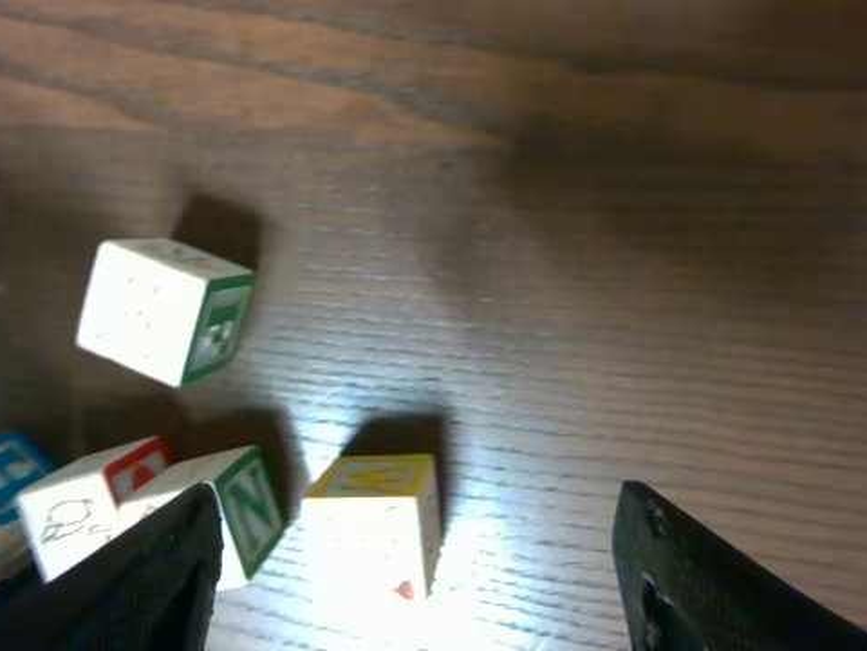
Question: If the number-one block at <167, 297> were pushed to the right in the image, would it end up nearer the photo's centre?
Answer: yes

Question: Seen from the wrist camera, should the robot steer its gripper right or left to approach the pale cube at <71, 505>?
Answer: left

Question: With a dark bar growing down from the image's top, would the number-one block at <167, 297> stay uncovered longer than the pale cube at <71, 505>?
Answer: no

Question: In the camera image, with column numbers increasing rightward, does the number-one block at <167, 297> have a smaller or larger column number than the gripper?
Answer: smaller

